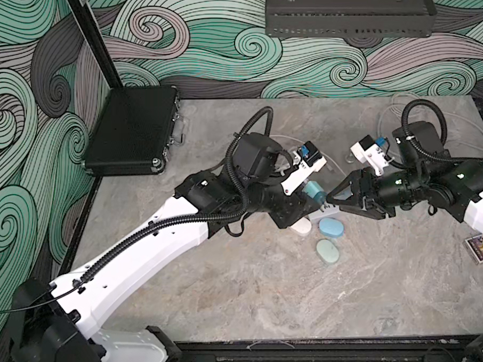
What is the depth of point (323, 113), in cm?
121.9
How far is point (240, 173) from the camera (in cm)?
57.2
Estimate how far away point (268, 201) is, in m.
0.631
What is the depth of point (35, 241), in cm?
85.6
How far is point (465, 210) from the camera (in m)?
0.536
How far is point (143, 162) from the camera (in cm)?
102.8
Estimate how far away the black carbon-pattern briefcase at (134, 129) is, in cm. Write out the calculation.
Edge pixels: (93, 129), (175, 129)
Physical size ≈ 22.7 cm
Size in pixels = 175 − 93 = 82 px
Focal length ≈ 390 px
Depth = focal length × physical size ÷ size in pixels = 390 × 22.7 ÷ 82 = 108.0 cm
